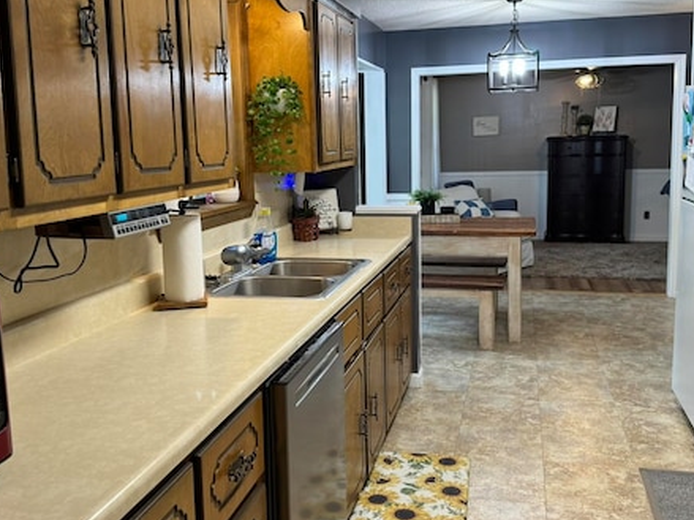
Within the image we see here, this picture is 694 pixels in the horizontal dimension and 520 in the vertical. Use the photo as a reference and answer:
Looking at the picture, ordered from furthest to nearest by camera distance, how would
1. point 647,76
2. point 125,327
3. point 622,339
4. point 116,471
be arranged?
point 647,76 → point 622,339 → point 125,327 → point 116,471

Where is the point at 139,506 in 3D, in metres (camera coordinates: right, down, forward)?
(-0.34, 0.41, 1.17)

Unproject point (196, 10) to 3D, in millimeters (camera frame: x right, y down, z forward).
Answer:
(-441, -733, 1991)

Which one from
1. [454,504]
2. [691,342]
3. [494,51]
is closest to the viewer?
[454,504]

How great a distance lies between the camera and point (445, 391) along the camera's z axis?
3866 millimetres

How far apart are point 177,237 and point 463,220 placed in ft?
10.6

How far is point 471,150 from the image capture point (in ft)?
31.5

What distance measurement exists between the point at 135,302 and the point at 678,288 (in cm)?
263

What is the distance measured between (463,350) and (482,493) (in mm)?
1857

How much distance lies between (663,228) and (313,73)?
23.7ft

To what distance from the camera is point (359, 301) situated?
8.51ft

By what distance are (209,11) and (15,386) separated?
1199 mm

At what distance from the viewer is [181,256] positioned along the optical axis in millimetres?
2192

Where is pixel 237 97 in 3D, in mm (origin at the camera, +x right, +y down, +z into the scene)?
(-482, -720, 3015)

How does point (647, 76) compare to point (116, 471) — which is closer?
point (116, 471)

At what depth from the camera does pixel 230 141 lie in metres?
2.27

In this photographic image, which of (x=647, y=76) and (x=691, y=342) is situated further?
(x=647, y=76)

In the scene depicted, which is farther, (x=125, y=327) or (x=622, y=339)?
(x=622, y=339)

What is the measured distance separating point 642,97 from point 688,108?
6292mm

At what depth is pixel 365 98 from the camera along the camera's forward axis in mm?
6543

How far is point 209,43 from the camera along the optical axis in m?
2.08

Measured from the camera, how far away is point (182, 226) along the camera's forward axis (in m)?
2.19

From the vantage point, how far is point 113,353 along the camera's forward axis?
5.93 feet
